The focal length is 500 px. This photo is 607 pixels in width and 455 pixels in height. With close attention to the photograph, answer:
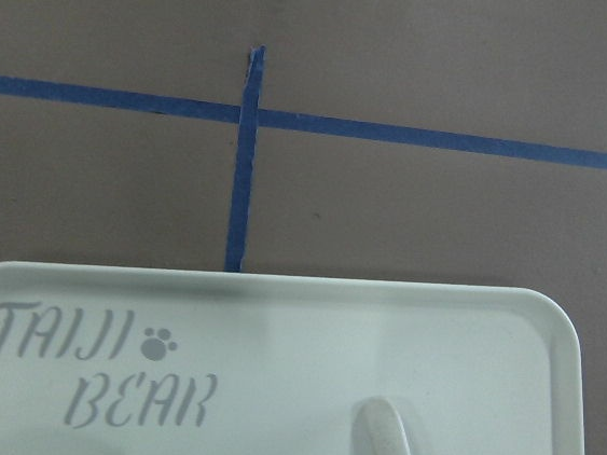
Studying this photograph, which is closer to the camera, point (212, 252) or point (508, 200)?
point (212, 252)

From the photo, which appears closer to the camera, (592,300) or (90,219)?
(90,219)

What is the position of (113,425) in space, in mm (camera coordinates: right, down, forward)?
(-87, 90, 229)

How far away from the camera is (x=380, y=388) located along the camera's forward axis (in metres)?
0.251

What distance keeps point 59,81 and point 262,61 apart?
0.342 ft

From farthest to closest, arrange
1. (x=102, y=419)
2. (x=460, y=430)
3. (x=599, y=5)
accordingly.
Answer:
1. (x=599, y=5)
2. (x=460, y=430)
3. (x=102, y=419)

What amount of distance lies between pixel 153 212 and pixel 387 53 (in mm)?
158

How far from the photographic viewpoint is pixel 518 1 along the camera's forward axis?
308 millimetres

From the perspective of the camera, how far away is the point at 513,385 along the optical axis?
26.1cm

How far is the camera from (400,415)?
0.249 m

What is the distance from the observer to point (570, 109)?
0.983 feet

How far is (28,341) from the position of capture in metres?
0.230

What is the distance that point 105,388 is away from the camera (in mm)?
231

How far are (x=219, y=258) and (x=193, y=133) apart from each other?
0.067 metres

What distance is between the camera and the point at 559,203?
0.287 metres

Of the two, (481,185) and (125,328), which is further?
(481,185)

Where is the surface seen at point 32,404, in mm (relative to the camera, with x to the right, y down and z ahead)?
(-121, 80, 225)

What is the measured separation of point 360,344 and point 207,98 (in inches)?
5.95

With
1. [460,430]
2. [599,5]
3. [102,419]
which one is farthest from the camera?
[599,5]

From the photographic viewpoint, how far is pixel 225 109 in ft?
0.879

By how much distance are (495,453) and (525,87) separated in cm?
20.6

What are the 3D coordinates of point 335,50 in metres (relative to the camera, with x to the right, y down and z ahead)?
(0.018, -0.100, 0.284)

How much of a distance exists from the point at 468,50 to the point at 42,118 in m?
0.237
